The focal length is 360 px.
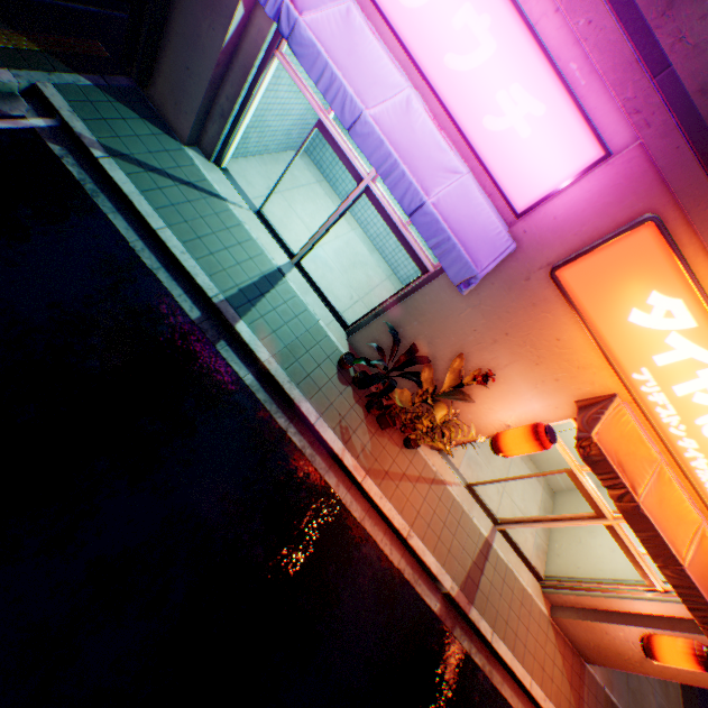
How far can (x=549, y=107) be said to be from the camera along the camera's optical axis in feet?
13.2

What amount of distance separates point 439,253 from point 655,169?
2468 millimetres

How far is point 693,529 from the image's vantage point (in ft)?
18.2

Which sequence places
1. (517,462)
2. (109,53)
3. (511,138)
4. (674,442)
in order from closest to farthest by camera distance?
(511,138)
(674,442)
(109,53)
(517,462)

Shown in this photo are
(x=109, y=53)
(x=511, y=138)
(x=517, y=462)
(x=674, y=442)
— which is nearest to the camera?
(x=511, y=138)

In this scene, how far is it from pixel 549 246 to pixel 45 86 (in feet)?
26.2

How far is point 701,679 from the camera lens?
22.9ft

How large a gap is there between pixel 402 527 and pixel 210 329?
4.95 metres

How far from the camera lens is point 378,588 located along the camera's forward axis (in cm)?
614

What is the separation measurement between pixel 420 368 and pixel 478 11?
5.11 metres

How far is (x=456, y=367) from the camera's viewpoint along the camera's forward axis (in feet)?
20.5

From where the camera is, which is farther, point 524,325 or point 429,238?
point 524,325

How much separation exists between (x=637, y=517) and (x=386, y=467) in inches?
155

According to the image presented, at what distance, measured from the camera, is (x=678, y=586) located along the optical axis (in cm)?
550

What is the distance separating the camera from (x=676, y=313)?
438cm

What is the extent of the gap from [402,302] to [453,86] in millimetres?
3172

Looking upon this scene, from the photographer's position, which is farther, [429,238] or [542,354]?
[542,354]

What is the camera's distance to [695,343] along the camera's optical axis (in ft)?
14.6

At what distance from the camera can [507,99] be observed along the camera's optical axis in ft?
13.6

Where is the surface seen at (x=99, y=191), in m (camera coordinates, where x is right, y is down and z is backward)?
(-4.04, -2.59, -5.71)

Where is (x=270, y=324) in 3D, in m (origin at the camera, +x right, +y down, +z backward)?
(-1.52, -0.53, -6.57)

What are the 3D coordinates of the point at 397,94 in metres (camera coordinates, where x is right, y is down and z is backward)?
(0.57, -3.37, -4.64)

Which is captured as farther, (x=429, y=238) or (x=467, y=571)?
(x=467, y=571)
